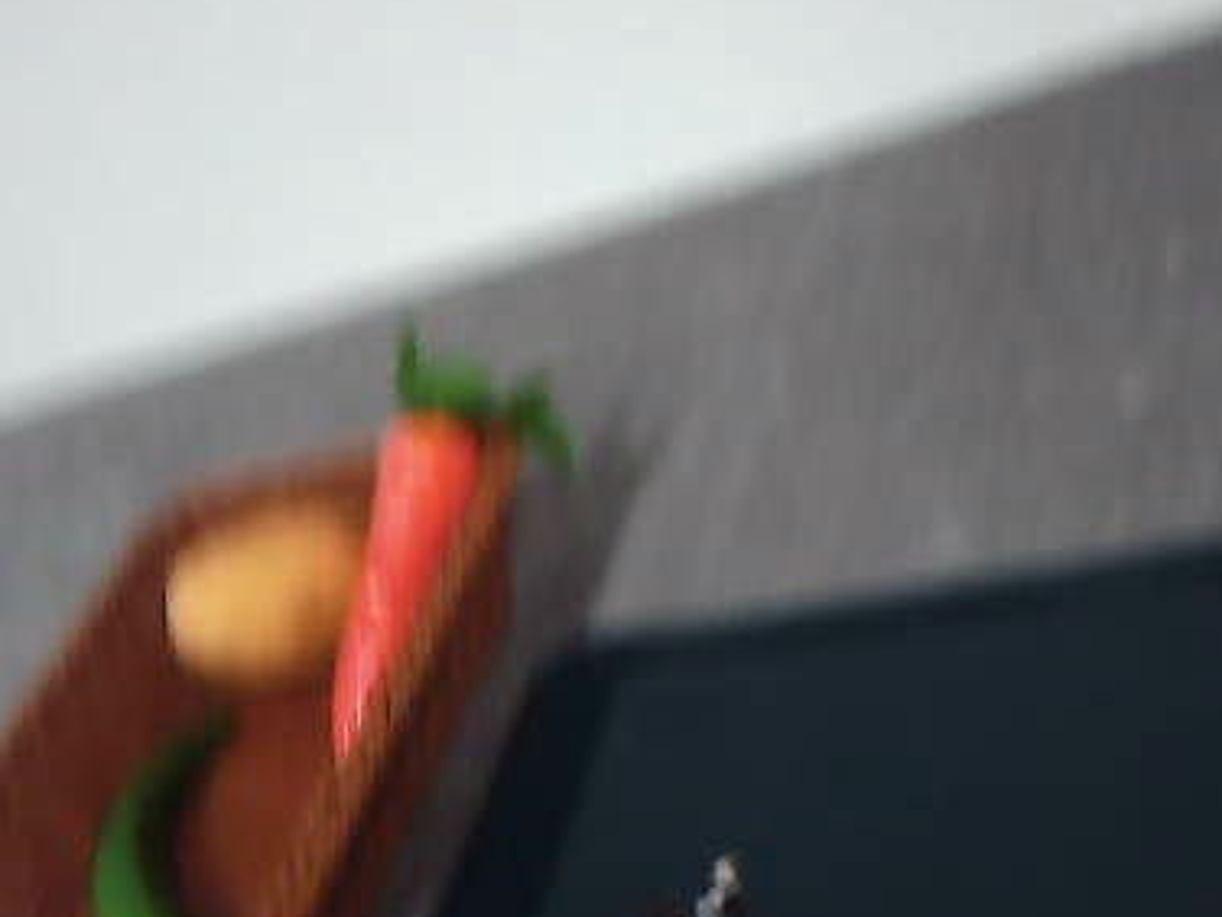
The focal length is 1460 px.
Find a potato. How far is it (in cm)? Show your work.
Pixel: (264, 586)
Endpoints: (167, 593), (352, 593)
Span in pixels = 352 - 167 = 185 px
Actual span ~ 7.2 cm
Depth = focal length * actual span / span in pixels = 1460 * 7.2 / 185 = 56.8 cm
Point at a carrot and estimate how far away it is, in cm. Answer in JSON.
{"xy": [430, 450], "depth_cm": 54.7}
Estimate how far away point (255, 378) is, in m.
0.850
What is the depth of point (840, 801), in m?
0.437
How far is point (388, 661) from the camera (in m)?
0.483
